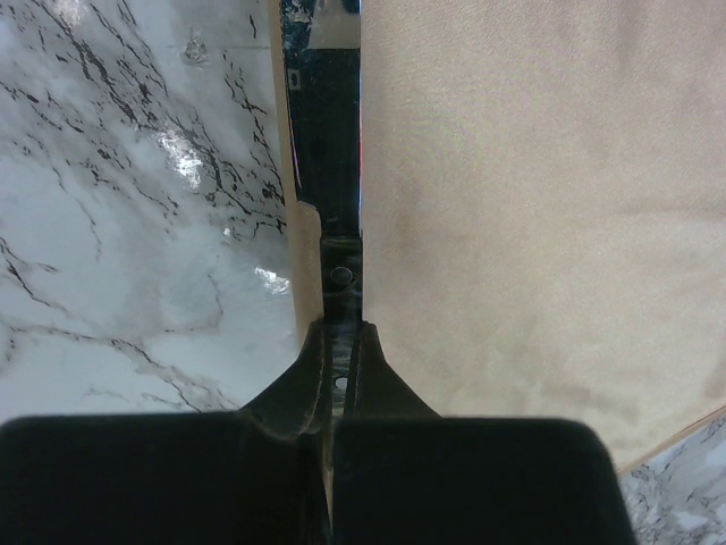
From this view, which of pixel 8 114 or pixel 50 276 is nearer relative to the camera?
pixel 8 114

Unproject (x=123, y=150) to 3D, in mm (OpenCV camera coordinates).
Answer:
(-67, -34, 121)

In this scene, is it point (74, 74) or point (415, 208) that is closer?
point (74, 74)

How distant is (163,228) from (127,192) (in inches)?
0.56

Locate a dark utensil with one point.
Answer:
(329, 170)

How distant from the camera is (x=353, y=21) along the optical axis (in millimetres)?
97

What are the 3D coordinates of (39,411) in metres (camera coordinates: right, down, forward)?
(-0.122, 0.051, 0.165)

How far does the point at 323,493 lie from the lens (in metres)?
0.07

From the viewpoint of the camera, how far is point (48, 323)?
145mm

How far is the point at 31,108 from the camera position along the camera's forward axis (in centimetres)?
11.2

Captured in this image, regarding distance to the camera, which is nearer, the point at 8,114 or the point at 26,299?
the point at 8,114

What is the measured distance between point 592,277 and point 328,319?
0.11m

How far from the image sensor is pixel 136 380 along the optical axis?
6.48 inches

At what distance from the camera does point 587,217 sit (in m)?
0.16

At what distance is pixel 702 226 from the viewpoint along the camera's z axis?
17.1cm

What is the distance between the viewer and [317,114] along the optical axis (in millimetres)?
106

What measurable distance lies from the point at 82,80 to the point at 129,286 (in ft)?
0.20

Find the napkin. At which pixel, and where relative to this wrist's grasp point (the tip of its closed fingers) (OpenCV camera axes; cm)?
[522, 227], offset (6.1, -3.6, 0.8)

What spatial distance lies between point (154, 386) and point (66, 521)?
0.15m
